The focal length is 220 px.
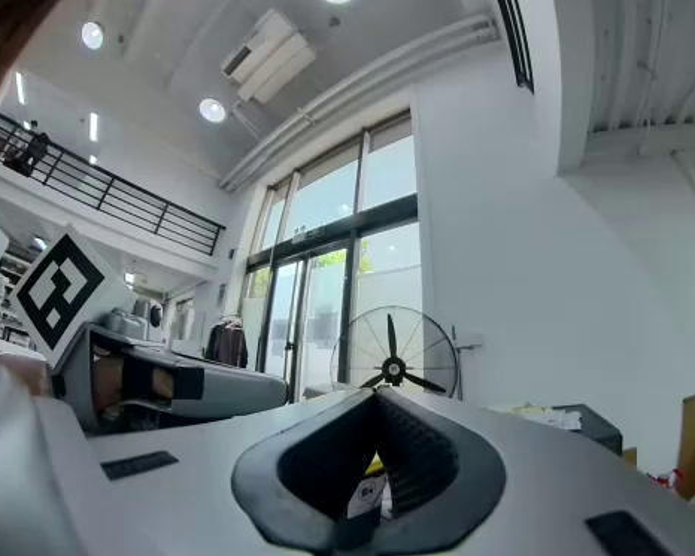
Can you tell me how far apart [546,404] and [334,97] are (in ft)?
14.094

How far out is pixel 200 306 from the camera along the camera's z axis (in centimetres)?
437.9

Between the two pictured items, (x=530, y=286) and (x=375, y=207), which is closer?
(x=530, y=286)

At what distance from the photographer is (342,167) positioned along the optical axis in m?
3.266

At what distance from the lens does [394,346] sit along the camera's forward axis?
128.4cm

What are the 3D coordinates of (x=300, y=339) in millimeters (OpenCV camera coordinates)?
(-577, 738, 2703)

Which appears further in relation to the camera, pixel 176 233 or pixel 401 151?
pixel 176 233

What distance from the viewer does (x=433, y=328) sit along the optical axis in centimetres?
132.0

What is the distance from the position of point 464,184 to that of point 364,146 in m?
1.934

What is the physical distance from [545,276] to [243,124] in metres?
4.946

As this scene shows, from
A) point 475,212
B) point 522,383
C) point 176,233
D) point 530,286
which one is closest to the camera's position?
point 522,383

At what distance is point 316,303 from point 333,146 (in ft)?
8.816

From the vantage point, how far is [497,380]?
3.636 feet

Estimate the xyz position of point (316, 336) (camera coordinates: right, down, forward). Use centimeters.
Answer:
(-35.6, 66.3, 255.8)

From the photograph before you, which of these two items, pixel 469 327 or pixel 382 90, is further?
pixel 382 90

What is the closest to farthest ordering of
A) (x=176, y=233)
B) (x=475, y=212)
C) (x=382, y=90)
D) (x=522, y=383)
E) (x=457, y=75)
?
(x=522, y=383), (x=475, y=212), (x=457, y=75), (x=382, y=90), (x=176, y=233)

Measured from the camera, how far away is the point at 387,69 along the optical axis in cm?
240.6

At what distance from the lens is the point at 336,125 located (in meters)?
3.176

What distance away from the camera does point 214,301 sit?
158.56 inches

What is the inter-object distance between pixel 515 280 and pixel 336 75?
12.473 feet

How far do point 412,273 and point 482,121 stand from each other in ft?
5.371

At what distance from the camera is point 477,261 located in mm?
1387

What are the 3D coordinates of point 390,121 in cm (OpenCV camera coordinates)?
(57.2, -234.2, 291.7)
